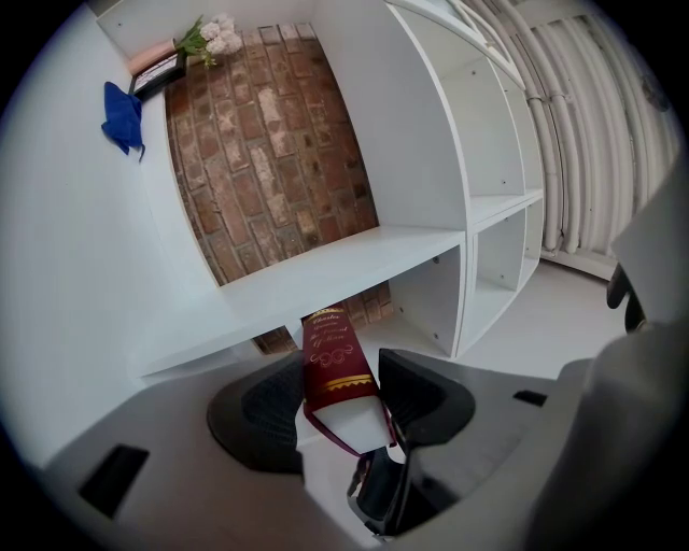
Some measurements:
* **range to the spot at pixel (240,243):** 36.0 centimetres
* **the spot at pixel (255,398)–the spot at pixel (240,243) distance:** 40.0 centimetres
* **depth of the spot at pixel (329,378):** 7.9 centimetres
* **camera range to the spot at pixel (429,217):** 24.4 centimetres
